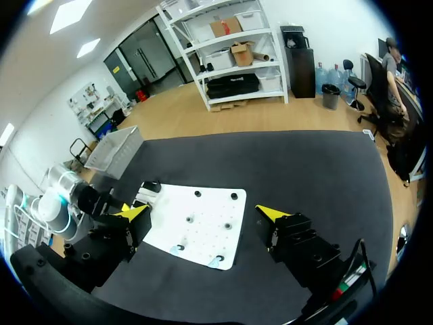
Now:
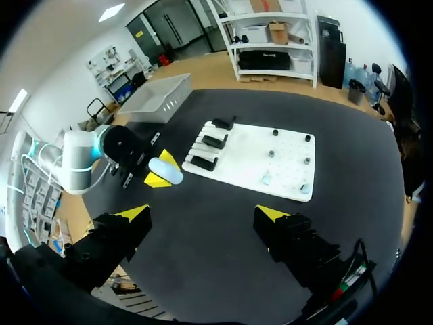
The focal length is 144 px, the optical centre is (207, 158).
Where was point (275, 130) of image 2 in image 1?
[198, 190]
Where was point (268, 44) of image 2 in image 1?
[233, 68]
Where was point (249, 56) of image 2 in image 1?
[217, 84]
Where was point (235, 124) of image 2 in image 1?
[163, 186]
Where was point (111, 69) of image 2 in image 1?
[92, 107]
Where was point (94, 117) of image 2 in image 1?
[77, 157]
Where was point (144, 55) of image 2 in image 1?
[122, 92]
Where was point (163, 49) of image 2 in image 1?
[139, 84]
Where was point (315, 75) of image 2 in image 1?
[285, 90]
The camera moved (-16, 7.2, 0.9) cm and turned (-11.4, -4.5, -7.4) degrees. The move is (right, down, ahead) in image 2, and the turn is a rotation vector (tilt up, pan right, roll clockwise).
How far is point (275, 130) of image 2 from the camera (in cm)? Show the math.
Match in image 1: (198, 190)
Lens distortion: too large to triangulate
Estimated depth ≈ 30.0 cm
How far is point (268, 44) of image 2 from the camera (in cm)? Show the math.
Match in image 1: (233, 68)
Lens distortion: too large to triangulate
Estimated depth ≈ 118.5 cm
